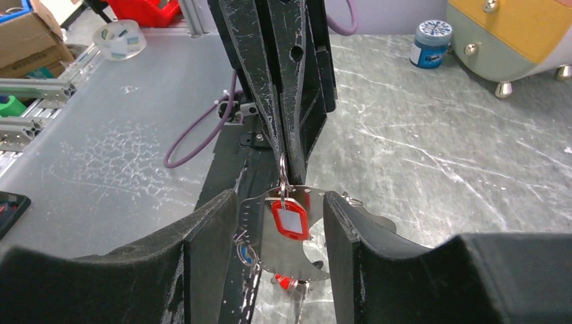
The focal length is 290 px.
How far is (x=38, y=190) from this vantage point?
0.489m

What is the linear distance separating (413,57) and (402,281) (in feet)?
2.072

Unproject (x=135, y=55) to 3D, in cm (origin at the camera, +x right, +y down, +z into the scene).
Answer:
(-38.5, -25.9, 71.7)

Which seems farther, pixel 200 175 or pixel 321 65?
pixel 200 175

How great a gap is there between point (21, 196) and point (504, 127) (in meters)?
0.799

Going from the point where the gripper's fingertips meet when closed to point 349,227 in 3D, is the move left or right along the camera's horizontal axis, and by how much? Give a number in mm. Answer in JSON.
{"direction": "right", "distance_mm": 24}

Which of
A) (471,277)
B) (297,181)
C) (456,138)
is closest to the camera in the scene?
(471,277)

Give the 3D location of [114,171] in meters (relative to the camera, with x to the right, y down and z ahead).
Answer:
(-0.303, 0.019, 0.497)

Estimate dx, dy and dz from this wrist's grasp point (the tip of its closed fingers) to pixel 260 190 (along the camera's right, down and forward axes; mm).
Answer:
(-42, 26, 300)

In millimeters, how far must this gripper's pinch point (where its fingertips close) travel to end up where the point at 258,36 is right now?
99

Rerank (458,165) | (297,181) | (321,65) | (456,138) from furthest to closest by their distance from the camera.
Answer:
(456,138) → (458,165) → (321,65) → (297,181)

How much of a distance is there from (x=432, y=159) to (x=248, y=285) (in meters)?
0.329

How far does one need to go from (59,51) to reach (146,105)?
0.476m

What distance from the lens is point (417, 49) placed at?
1.883ft

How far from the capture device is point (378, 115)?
0.523 meters

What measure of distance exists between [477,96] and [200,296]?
0.596 meters

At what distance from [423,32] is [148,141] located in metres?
0.552

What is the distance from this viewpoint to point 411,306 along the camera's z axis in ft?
0.159

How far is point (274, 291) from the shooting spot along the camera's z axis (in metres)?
0.361

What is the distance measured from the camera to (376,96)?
0.553 metres

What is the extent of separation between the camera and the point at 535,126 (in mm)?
476

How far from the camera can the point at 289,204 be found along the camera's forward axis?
6.79 inches

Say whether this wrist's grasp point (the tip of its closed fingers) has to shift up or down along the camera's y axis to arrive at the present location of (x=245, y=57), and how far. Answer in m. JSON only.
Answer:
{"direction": "up", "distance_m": 0.083}

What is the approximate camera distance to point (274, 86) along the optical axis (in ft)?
0.592

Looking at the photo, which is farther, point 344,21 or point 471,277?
point 344,21

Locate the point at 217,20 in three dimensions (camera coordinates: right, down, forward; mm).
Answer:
(-48, -91, 189)

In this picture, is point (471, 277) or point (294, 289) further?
point (294, 289)
